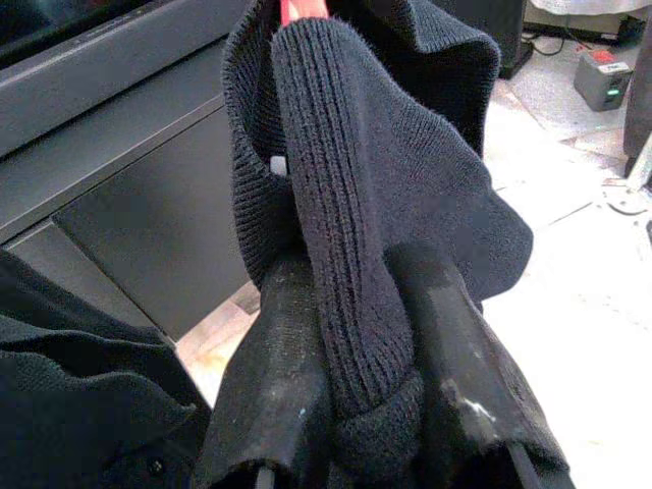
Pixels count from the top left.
In camera coordinates, the surface at (596, 204) has a depth of 29 in.
Comparing the black knitted garment near (357, 204) and the surface at (539, 208), the more distant object is the surface at (539, 208).
Along the camera's viewing axis, the surface at (586, 144) is 44 in out.
The range from the camera to the surface at (455, 36) is 4 in.
